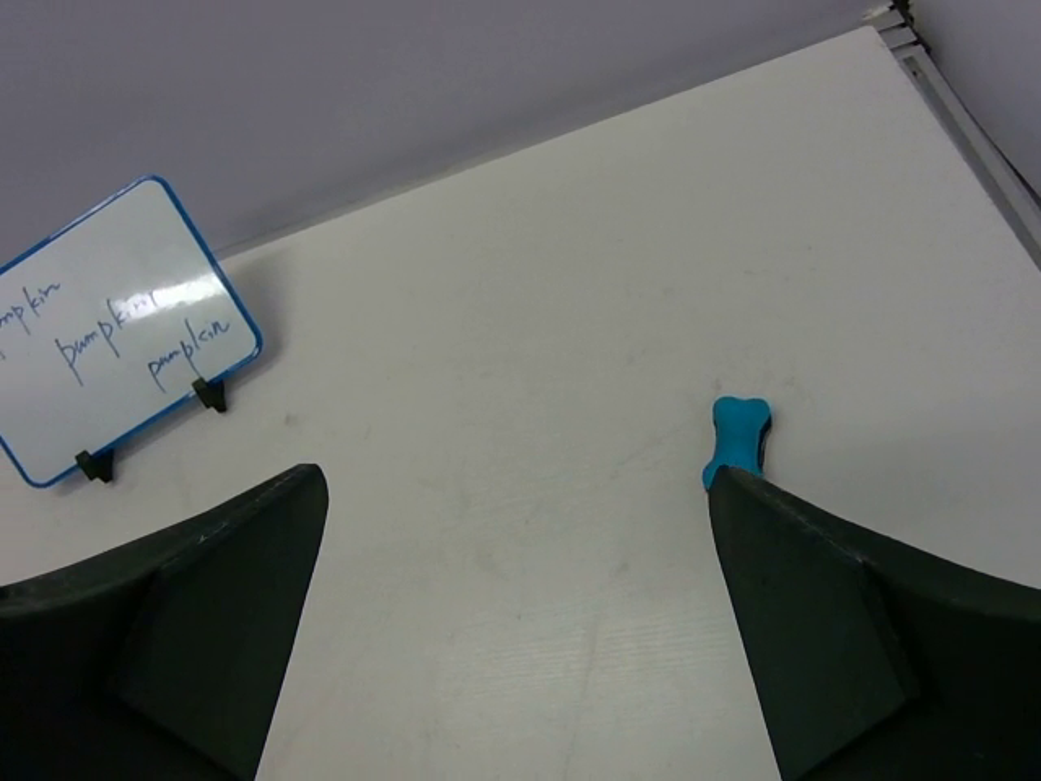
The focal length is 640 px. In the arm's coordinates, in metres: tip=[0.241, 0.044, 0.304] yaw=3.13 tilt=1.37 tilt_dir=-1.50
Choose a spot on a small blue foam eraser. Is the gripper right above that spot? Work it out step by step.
Small blue foam eraser: pixel (742, 422)
Where the gripper would land: (689, 631)
Gap right in the picture ≈ 0.053 m
Gap up in the picture ≈ 0.130 m
Picture right, in the arm's axes = (cos(yaw), sin(yaw)) = (cos(3.13), sin(3.13)) = (-1.000, 0.012)
Picture up, in the arm's axes = (-sin(yaw), cos(yaw)) = (-0.012, -1.000)
Move = gap right × picture right + gap up × picture up = 0.053 × (-1.000, 0.012) + 0.130 × (-0.012, -1.000) = (-0.055, -0.129) m
Goal = tip + move = (0.241, 0.044) + (-0.055, -0.129) = (0.186, -0.085) m
Length of the move = √((-0.055)² + (-0.129)²) = 0.140 m
Lined up (within 0.02 m)? 0.140 ≥ 0.02, so no
